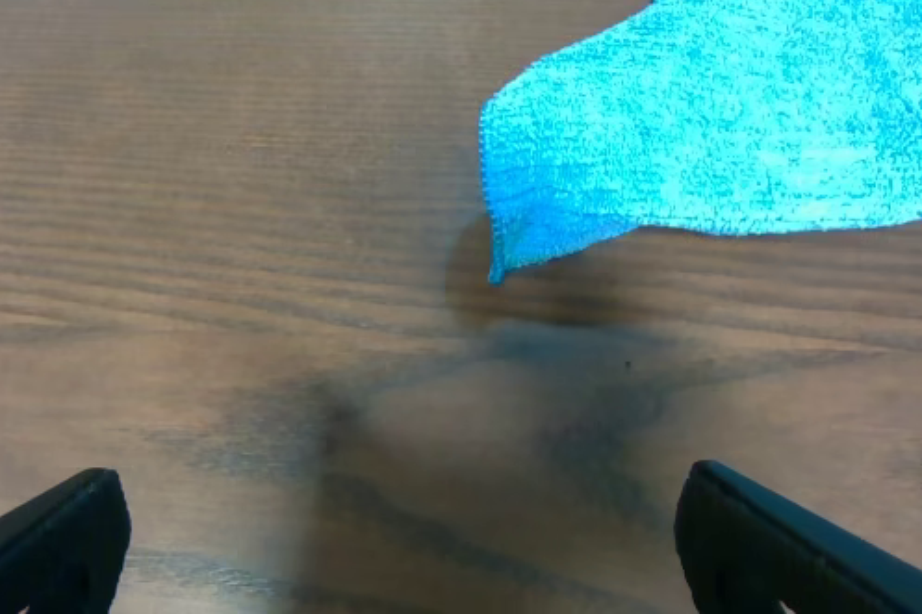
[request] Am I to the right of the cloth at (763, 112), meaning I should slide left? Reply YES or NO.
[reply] NO
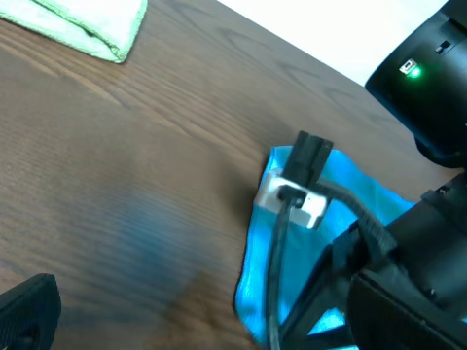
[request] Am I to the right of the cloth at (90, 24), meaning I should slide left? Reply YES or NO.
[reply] YES
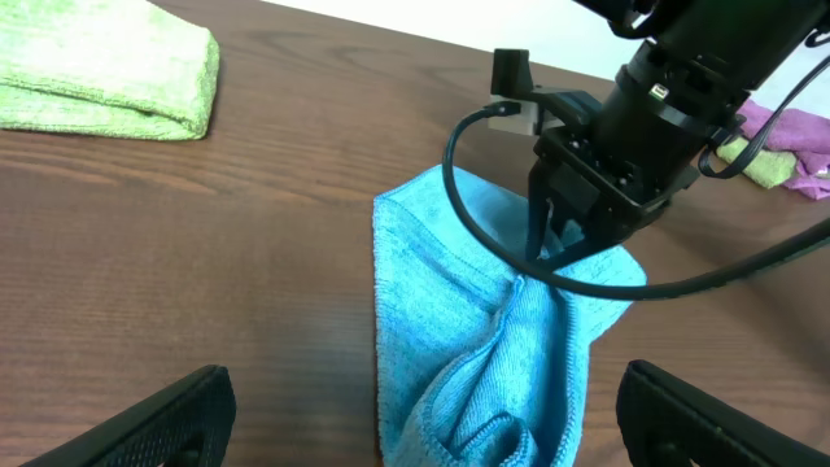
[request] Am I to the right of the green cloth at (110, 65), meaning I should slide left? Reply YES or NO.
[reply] YES
